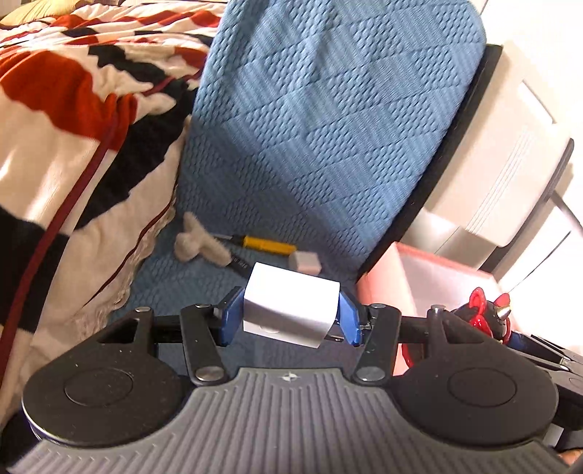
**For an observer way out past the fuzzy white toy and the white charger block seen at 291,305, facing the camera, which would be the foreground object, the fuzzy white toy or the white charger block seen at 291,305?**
The fuzzy white toy.

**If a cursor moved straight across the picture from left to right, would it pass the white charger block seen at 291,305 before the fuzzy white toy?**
No.

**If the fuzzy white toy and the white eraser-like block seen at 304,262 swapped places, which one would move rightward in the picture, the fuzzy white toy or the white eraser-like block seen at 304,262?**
The fuzzy white toy.

